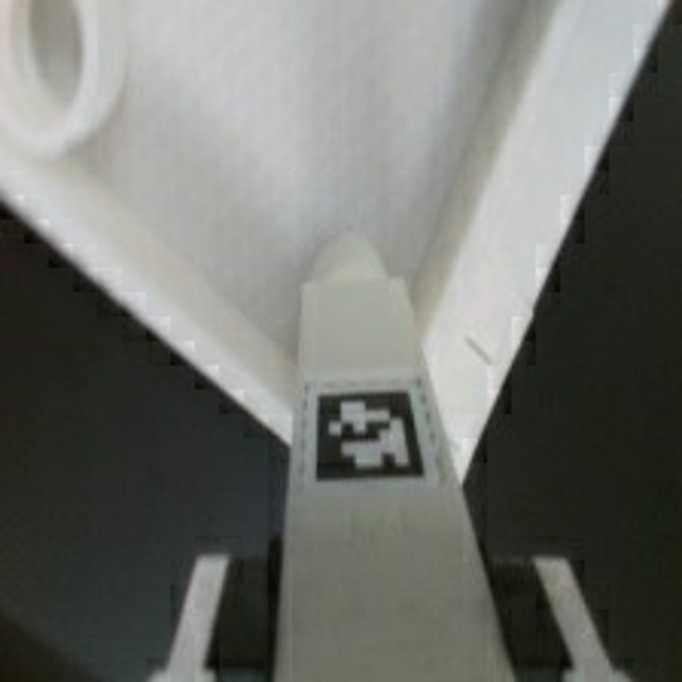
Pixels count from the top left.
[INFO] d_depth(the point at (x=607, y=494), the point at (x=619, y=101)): 6.1 centimetres
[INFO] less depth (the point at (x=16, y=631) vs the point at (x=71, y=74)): the point at (x=71, y=74)
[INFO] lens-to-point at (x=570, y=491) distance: 20.6 centimetres
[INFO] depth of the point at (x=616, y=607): 22.0 centimetres
